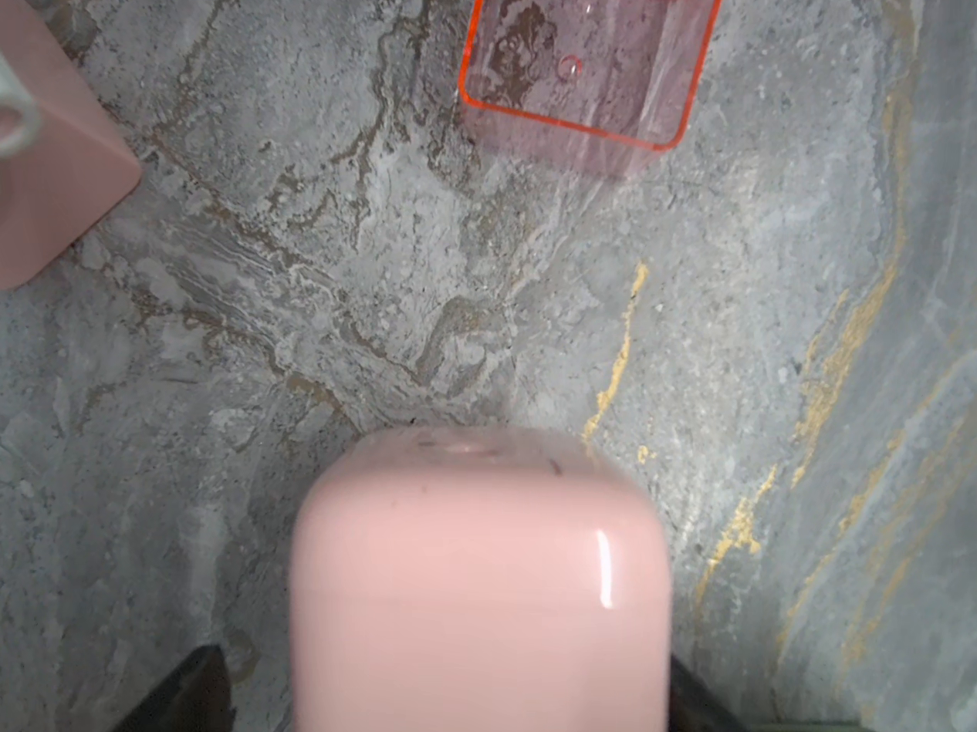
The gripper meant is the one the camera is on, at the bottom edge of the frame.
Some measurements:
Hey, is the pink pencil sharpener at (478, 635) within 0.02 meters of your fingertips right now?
no
